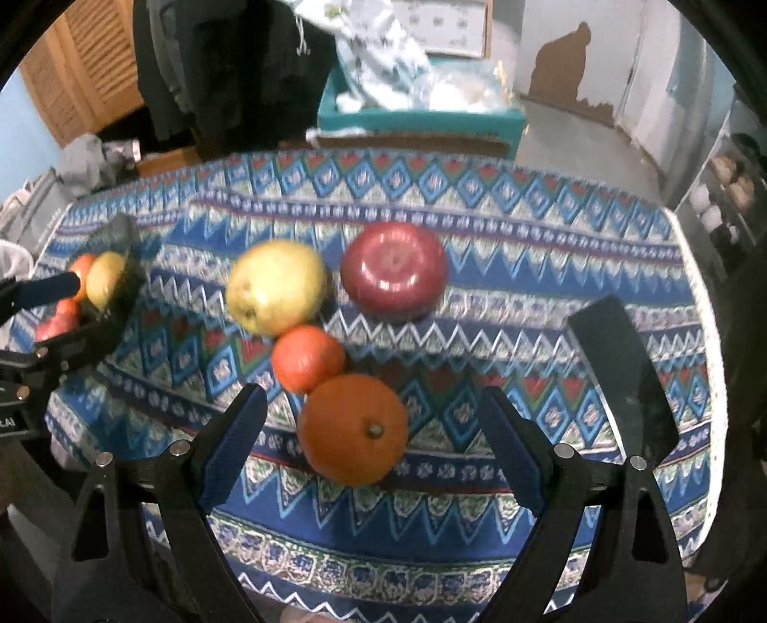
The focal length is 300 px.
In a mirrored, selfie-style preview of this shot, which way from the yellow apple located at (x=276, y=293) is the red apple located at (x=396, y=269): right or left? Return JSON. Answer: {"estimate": "left"}
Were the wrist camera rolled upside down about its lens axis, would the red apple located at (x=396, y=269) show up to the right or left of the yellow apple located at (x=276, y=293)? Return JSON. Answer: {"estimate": "left"}
